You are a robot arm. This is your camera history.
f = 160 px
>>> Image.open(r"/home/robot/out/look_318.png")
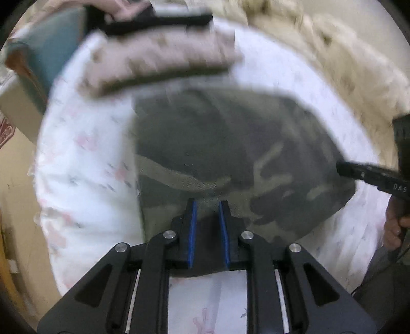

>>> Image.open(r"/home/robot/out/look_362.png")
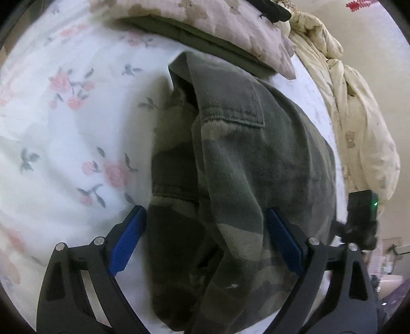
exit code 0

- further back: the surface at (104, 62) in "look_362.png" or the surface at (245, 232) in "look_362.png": surface at (104, 62) in "look_362.png"
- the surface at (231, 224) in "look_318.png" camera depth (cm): 9
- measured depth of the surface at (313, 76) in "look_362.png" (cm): 52
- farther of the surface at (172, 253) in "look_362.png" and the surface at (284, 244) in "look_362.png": surface at (172, 253) in "look_362.png"
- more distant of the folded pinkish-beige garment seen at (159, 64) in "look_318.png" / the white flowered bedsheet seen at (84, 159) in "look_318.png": folded pinkish-beige garment
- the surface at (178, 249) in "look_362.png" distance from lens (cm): 10
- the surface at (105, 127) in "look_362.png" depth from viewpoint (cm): 10
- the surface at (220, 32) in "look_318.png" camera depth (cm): 28
